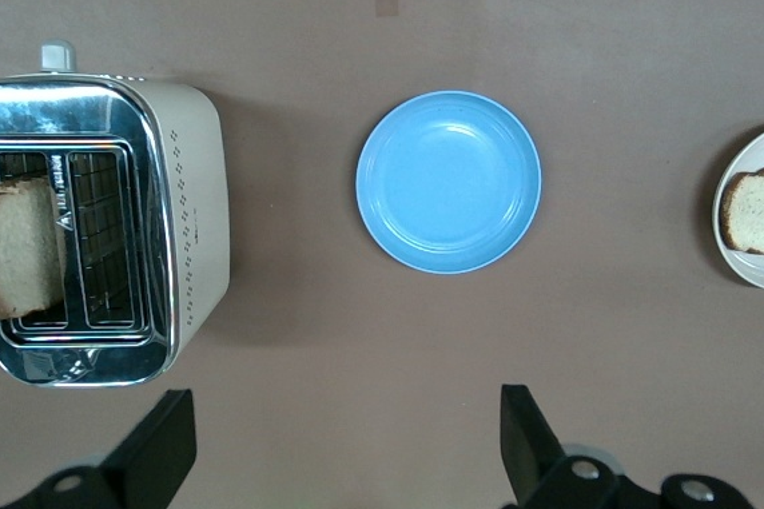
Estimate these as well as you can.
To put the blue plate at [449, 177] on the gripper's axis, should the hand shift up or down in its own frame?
up
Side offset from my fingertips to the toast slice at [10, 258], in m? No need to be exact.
left by 0.26
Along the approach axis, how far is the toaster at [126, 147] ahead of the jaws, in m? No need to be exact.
0.22
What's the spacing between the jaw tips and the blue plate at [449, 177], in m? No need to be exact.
0.42
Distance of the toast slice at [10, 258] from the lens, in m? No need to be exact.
0.37
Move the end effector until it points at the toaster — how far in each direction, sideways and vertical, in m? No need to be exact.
left by 0.18; up by 0.08
